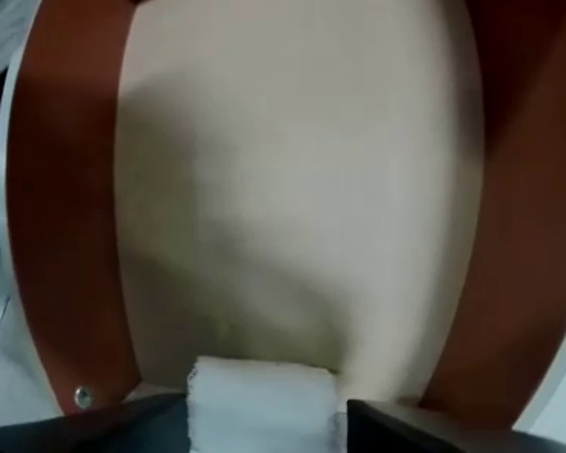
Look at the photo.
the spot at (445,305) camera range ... 9.2 cm
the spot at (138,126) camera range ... 10.7 cm
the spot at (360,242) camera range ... 9.7 cm
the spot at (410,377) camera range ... 9.4 cm
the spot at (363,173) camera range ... 9.6 cm
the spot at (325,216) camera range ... 9.9 cm
